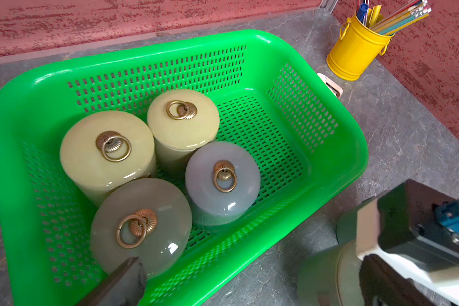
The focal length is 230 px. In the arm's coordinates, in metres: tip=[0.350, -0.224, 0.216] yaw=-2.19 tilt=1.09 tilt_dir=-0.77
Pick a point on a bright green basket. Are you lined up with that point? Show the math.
Bright green basket: pixel (282, 114)
Where the gripper would land if lowered vertically: (217, 285)
Error right in the picture ≈ 0.110 m
Error up in the picture ≈ 0.254 m
Picture right, in the arm's axes = (cos(yaw), sin(yaw)) = (cos(-2.19), sin(-2.19)) = (-0.580, -0.814)
Picture up, in the arm's axes = (-sin(yaw), cos(yaw)) = (0.814, -0.580)
Move = error right × picture right + error up × picture up = 0.110 × (-0.580, -0.814) + 0.254 × (0.814, -0.580) = (0.143, -0.237) m
Goal = tip + move = (0.350, -0.224) + (0.143, -0.237) = (0.493, -0.461) m
Length of the move = √(0.143² + (-0.237)²) = 0.277 m
Lined up (within 0.02 m)? 0.277 ≥ 0.02, so no
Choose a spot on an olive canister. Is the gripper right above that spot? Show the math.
Olive canister: pixel (108, 142)
Where the gripper would land if lowered vertically: (217, 285)
Error right in the picture ≈ -0.111 m
Error up in the picture ≈ 0.106 m
Picture right, in the arm's axes = (cos(yaw), sin(yaw)) = (cos(-2.19), sin(-2.19)) = (-0.580, -0.814)
Picture up, in the arm's axes = (-sin(yaw), cos(yaw)) = (0.814, -0.580)
Move = error right × picture right + error up × picture up = -0.111 × (-0.580, -0.814) + 0.106 × (0.814, -0.580) = (0.151, 0.029) m
Goal = tip + move = (0.350, -0.224) + (0.151, 0.029) = (0.501, -0.195) m
Length of the move = √(0.151² + 0.029²) = 0.154 m
Lined up (within 0.02 m)? 0.154 ≥ 0.02, so no
